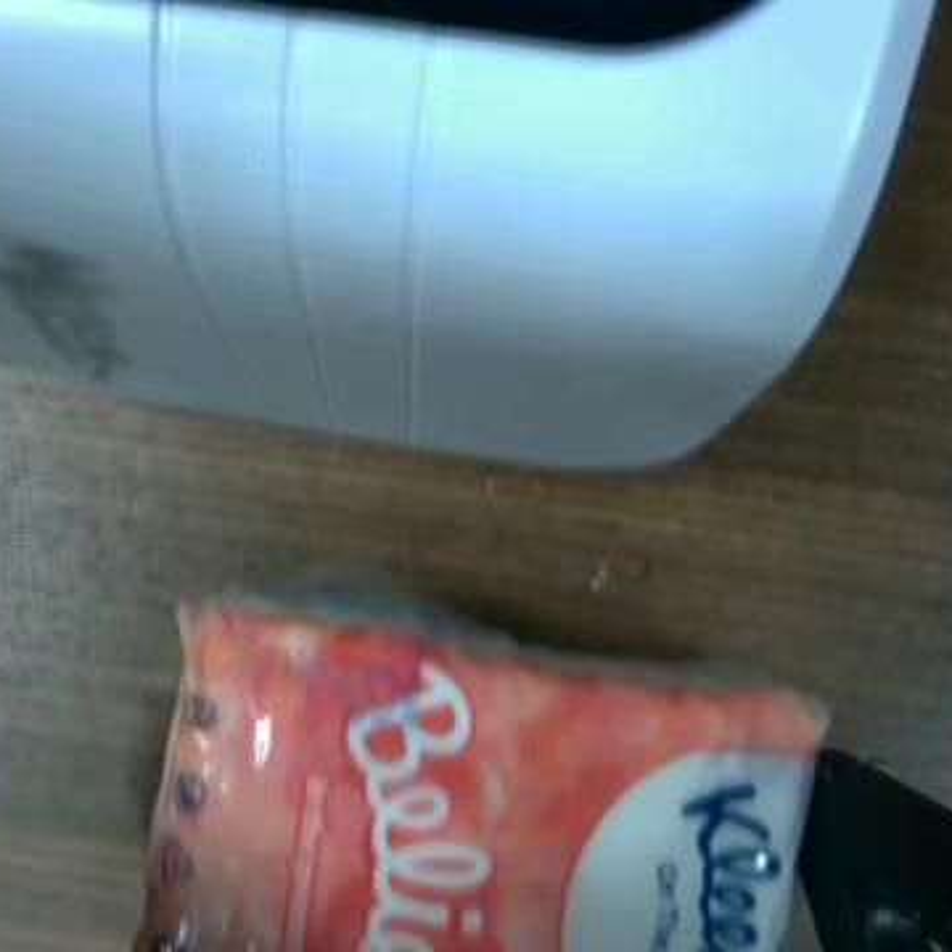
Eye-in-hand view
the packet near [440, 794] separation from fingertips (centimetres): 1
